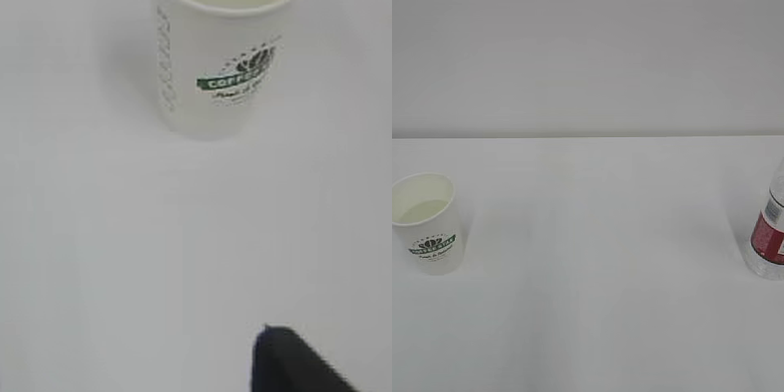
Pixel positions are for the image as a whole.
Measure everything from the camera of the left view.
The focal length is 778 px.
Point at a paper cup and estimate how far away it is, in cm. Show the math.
Pixel: (224, 22)
Edge pixels: (154, 26), (291, 13)
Size in pixels = sqrt((291 - 154)^2 + (26 - 13)^2) = 138 px
Actual size ≈ 7.2 cm
Distance from the camera = focal length * actual size / size in pixels = 778 * 7.2 / 138 = 40.6 cm
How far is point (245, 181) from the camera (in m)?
0.459
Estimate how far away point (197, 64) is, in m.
0.412
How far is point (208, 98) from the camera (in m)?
0.438
